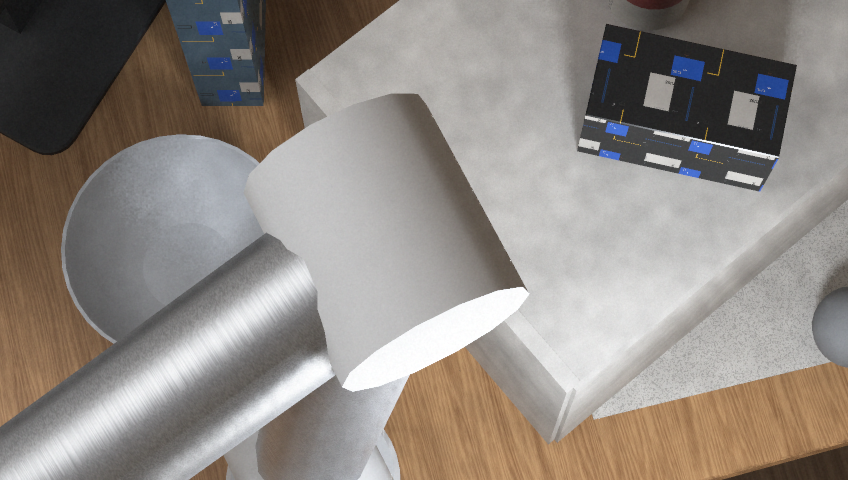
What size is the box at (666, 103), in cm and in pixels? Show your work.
Real size ~ 13.5 cm
Opposite edges: (591, 87), (783, 129)
Size in the image = sqrt((783 - 591)**2 + (129 - 87)**2) = 197 px
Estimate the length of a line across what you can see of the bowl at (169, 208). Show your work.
Real size ~ 17.8 cm
Opposite edges: (66, 284), (246, 153)
Size in the image = sqrt((246 - 66)**2 + (284 - 153)**2) = 223 px
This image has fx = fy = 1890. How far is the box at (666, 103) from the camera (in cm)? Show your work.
Depth = focal length * real size / size in the image = 1890 * 13.5 / 197 = 129.5 cm
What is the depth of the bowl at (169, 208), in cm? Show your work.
Depth = focal length * real size / size in the image = 1890 * 17.8 / 223 = 150.9 cm
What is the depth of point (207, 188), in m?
1.575
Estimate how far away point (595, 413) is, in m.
1.539
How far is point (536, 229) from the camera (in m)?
1.359
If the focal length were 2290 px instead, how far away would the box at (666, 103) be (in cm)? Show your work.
Depth = focal length * real size / size in the image = 2290 * 13.5 / 197 = 156.9 cm
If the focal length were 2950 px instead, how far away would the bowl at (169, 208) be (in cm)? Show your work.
Depth = focal length * real size / size in the image = 2950 * 17.8 / 223 = 235.5 cm
